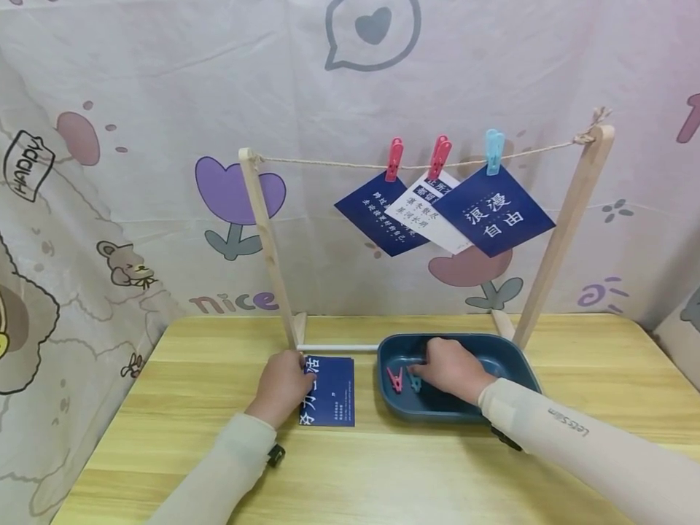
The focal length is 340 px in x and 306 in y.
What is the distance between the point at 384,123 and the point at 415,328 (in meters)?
0.439

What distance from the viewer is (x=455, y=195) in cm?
45.2

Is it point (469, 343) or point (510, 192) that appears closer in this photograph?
point (510, 192)

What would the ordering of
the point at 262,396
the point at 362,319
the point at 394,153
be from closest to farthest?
the point at 394,153 < the point at 262,396 < the point at 362,319

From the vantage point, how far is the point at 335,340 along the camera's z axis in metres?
0.713

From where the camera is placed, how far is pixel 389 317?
773 mm

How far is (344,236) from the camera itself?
1.976 feet

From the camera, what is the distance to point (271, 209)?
54.6 cm

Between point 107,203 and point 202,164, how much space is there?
6.97 inches

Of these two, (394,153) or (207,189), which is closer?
(394,153)

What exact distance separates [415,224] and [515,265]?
294mm

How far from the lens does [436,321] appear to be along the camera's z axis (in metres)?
0.738

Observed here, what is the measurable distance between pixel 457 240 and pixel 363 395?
13.72 inches

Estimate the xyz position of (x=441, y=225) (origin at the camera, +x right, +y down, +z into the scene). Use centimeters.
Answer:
(12.7, -5.8, 48.8)

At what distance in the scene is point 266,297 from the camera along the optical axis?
73.1 centimetres

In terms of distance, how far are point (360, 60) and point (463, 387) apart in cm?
49.7

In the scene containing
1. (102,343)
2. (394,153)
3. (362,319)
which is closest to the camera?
(394,153)

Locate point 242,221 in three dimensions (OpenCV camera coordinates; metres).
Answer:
(-0.185, -0.079, 0.568)

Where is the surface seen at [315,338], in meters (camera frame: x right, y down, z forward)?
(-0.074, 0.180, 0.719)

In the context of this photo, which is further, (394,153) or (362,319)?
(362,319)

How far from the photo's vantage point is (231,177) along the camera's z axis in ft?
1.662

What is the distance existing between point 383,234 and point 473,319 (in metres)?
0.363

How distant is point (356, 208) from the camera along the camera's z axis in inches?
18.54
